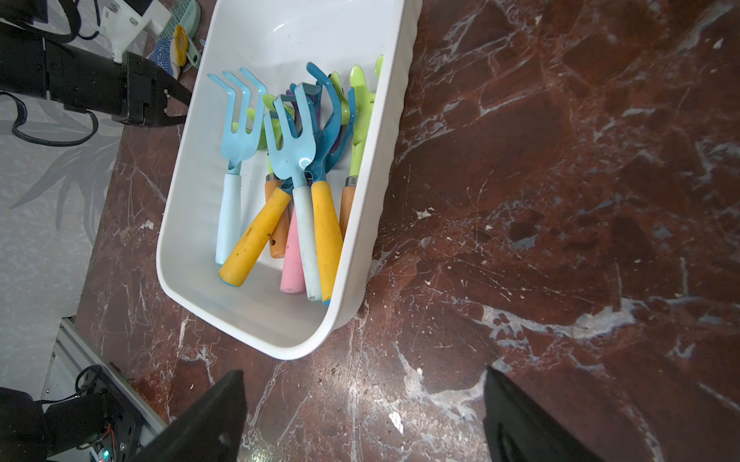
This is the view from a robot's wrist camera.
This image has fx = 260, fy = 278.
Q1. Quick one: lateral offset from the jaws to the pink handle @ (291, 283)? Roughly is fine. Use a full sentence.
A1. To be in line with the pink handle @ (291, 283), the fingertips should slide 7 centimetres left.

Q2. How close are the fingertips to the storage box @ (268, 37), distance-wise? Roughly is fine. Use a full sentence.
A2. Measured from the fingertips, the storage box @ (268, 37) is 40 centimetres away.

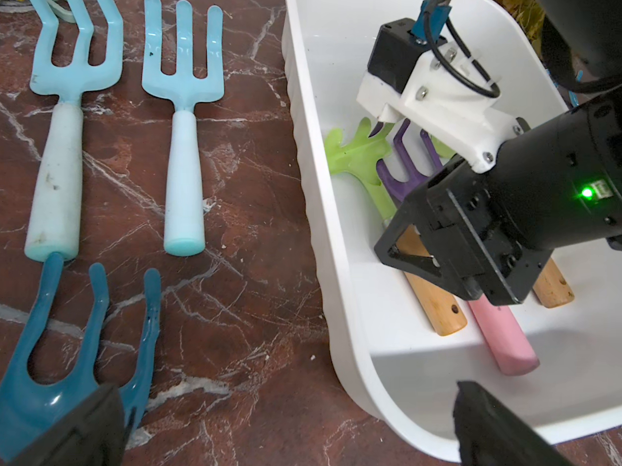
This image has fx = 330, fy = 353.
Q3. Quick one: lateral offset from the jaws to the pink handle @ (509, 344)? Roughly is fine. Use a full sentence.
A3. To be in line with the pink handle @ (509, 344), the fingertips should slide 16 centimetres right.

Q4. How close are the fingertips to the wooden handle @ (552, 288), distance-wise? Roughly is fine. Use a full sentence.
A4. Measured from the fingertips, the wooden handle @ (552, 288) is 27 centimetres away.

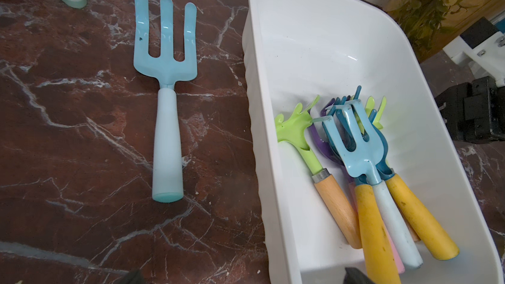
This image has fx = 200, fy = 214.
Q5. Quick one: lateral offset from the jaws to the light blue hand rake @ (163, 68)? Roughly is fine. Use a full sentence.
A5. To be in line with the light blue hand rake @ (163, 68), the fingertips should slide 8 centimetres left.

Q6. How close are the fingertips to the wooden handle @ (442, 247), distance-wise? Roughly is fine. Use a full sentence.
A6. Measured from the fingertips, the wooden handle @ (442, 247) is 26 centimetres away.

